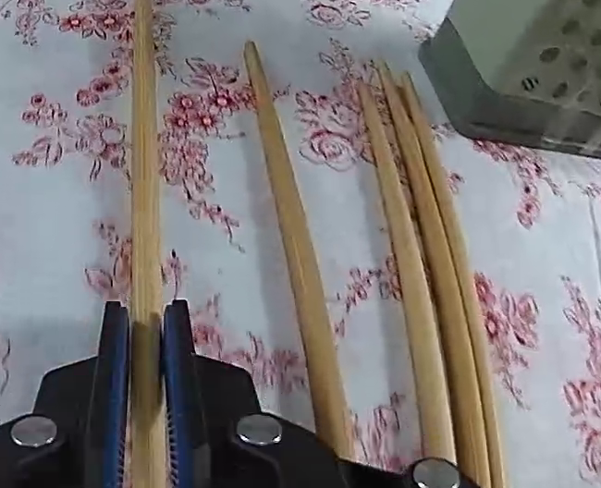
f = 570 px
Q: Looking at this photo, is the spot at pixel x=481, y=111 farther from the camera than the spot at pixel x=51, y=213?
A: yes
Q: distance from camera to the spot at pixel x=497, y=423 in m?
A: 0.153 m
Q: Is the spot at pixel x=504, y=49 nearer the camera than the spot at pixel x=252, y=366, or is it the reverse?
A: the spot at pixel x=252, y=366
Q: How much further from the lens than the lone chopstick near x=301, y=262 is the spot at pixel x=379, y=64 in m?
A: 0.071 m
Q: How far does the camera sit from the single chopstick near x=146, y=169 in m?
A: 0.151 m
Q: How far from the lone chopstick near x=301, y=262 is the single chopstick near x=146, y=169 in m?
A: 0.049 m
